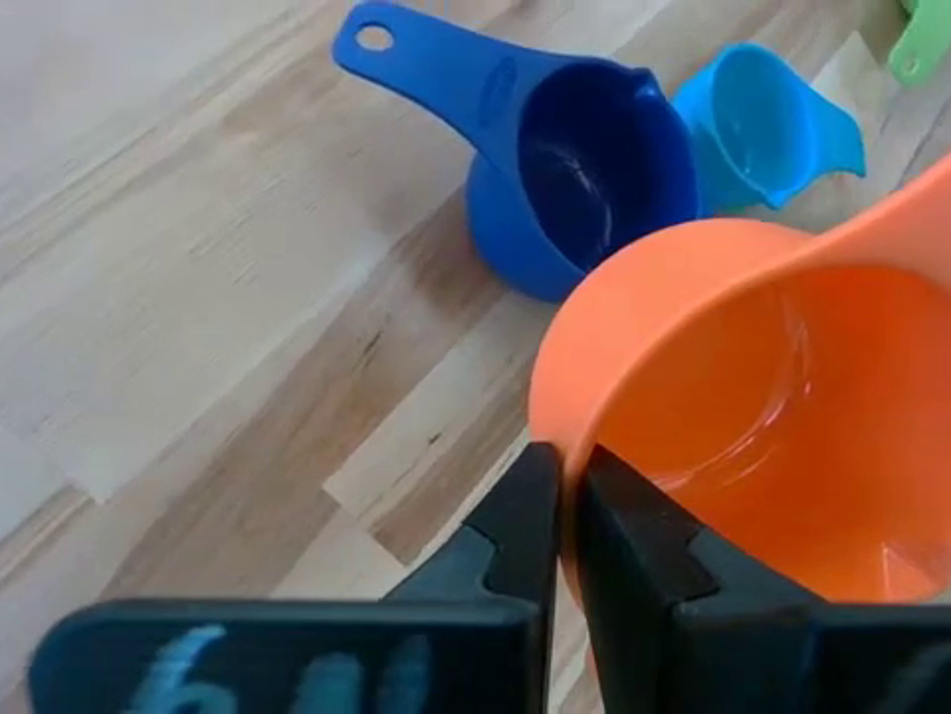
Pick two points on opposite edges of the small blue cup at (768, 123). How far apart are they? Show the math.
True size: about 7.3 cm
Endpoints: (744, 44), (791, 197)
Apparent size = sqrt((791 - 744)^2 + (197 - 44)^2) = 160 px
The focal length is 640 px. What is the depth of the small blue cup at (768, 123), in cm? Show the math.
Depth = focal length * true size / apparent size = 640 * 7.3 / 160 = 29.2 cm
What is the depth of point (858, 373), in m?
0.13
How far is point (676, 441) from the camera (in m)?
0.14
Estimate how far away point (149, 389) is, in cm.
20.0
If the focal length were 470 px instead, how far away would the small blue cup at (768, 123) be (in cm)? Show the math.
Depth = focal length * true size / apparent size = 470 * 7.3 / 160 = 21.4 cm
